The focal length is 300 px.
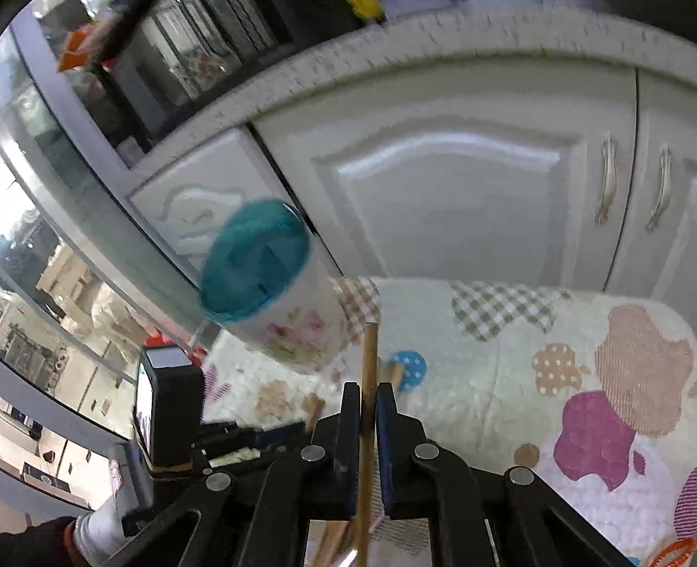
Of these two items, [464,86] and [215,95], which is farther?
[215,95]

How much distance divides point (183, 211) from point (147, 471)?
1.750 ft

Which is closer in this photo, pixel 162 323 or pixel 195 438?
pixel 195 438

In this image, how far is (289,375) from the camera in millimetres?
312

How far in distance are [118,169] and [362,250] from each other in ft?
2.13

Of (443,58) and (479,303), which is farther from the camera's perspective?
(479,303)

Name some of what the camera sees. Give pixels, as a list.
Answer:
- pale bamboo chopstick (369, 354)

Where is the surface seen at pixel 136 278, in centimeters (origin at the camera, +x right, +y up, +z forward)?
(-55.8, 2.9, 66.3)

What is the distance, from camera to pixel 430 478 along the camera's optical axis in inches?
2.53

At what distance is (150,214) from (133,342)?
3.644ft

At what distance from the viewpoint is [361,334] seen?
0.31m

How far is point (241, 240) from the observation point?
0.987 feet

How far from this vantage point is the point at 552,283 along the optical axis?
0.36 m

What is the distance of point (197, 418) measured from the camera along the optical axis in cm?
13.6

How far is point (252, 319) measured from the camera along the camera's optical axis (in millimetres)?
225

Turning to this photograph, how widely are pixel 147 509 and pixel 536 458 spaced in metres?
0.26

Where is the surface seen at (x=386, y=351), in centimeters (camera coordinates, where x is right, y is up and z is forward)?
(3.6, -6.5, 28.5)

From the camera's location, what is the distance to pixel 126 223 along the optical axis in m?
0.62
